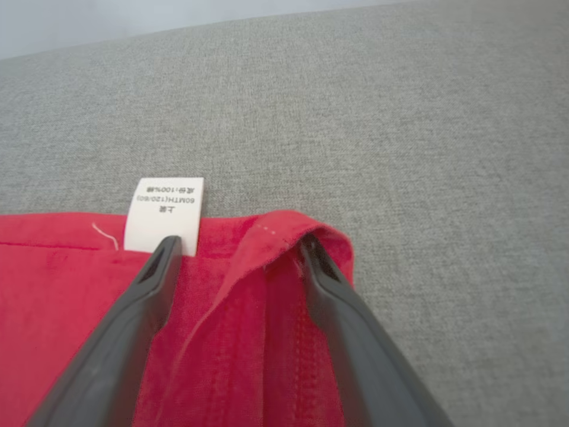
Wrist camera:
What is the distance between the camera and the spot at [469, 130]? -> 143 mm
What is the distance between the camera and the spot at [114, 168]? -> 131 mm
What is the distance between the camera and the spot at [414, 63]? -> 175 mm
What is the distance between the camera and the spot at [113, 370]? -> 56 mm
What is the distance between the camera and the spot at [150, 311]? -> 75 mm
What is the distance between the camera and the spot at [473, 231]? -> 113 mm
